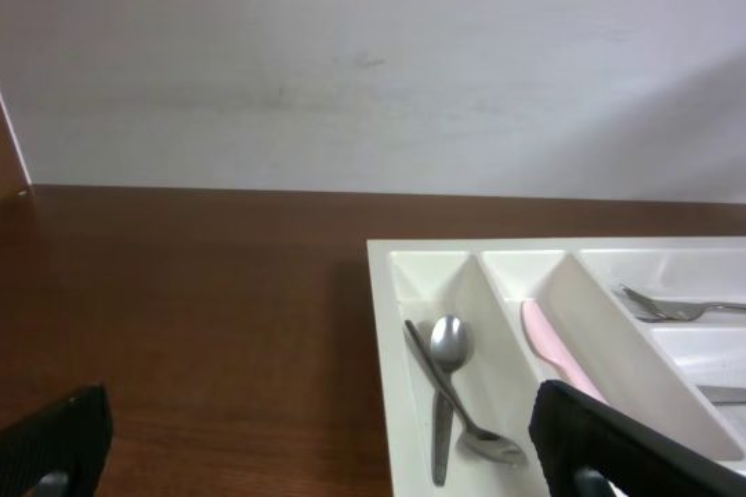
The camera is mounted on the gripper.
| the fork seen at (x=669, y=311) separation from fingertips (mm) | 410 |
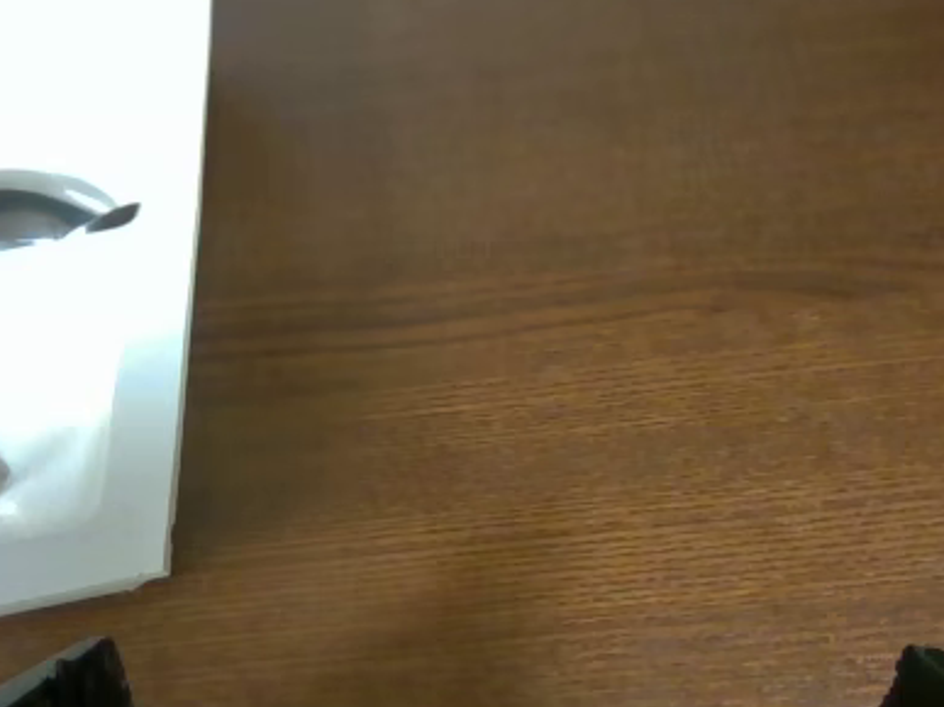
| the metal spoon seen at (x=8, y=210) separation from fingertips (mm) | 292 |
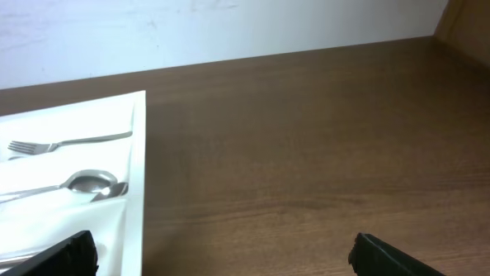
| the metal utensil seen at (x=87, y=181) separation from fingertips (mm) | 324 |
